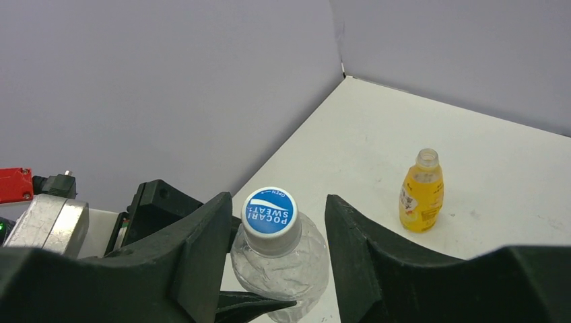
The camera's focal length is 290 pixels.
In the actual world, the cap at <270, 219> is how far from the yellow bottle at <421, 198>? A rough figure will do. about 16 inches
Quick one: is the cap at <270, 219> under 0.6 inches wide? no
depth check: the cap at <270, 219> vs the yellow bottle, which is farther the yellow bottle
